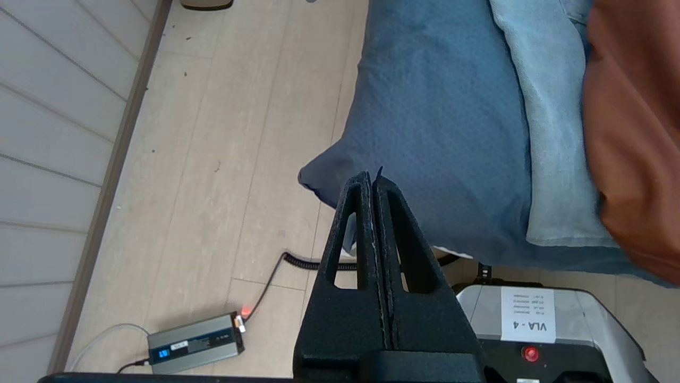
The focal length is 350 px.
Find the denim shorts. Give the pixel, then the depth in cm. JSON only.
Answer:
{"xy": [547, 132], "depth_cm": 36.3}

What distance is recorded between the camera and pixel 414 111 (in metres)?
0.39

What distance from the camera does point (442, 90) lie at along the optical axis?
38.2cm

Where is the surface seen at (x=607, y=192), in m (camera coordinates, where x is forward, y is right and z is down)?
(0.359, 0.284, -0.003)

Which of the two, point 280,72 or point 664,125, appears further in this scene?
point 280,72

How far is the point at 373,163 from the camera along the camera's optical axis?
41.3 centimetres

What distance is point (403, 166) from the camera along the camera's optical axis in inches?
15.82

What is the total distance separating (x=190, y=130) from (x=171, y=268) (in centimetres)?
42.2

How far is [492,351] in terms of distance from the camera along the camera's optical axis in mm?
695

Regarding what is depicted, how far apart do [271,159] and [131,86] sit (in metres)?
0.50

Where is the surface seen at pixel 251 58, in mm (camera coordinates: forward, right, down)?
(1122, -290, -447)

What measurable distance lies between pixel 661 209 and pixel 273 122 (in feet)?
3.06

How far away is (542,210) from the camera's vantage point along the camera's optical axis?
15.49 inches

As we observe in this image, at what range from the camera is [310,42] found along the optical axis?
113.5 cm

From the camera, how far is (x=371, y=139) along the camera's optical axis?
40.8cm

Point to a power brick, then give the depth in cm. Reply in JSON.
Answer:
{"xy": [193, 344], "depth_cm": 91.1}

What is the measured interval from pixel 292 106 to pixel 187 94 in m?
0.34

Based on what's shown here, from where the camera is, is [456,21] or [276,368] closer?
[456,21]
